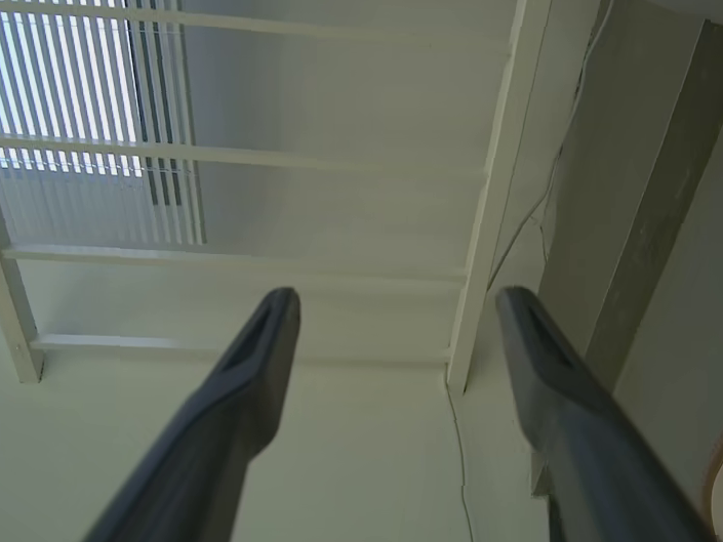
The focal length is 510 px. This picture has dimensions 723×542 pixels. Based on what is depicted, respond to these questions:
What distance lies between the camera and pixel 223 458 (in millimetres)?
71

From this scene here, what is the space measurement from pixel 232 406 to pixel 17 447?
1.16 meters

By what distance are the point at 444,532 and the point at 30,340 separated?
896 mm

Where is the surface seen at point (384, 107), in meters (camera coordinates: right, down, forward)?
(0.046, -0.331, 1.002)

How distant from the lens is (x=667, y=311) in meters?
0.72

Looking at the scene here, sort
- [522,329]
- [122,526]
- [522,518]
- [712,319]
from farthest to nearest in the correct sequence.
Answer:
[522,518] → [712,319] → [522,329] → [122,526]

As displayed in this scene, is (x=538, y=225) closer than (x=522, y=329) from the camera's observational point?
No

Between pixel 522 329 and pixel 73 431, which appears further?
pixel 73 431

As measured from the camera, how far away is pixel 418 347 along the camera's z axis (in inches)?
40.71

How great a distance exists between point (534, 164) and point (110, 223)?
0.88m

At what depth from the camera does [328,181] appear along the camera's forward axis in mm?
1061

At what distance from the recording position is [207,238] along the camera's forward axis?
1.10 meters

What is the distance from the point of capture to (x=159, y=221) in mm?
1047

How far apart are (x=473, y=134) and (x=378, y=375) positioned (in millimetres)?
538

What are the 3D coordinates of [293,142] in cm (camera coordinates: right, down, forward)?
(-13.9, -26.4, 103.4)

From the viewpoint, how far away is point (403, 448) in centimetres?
100.8

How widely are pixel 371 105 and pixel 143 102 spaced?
42.2 cm

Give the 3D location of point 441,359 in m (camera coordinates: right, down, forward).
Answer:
(0.165, 0.183, 1.027)

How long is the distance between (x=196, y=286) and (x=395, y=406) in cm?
48.8

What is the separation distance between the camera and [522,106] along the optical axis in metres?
0.75

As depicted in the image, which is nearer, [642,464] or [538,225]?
[642,464]

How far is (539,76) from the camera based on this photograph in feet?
3.04

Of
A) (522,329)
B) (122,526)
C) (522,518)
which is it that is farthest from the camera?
(522,518)
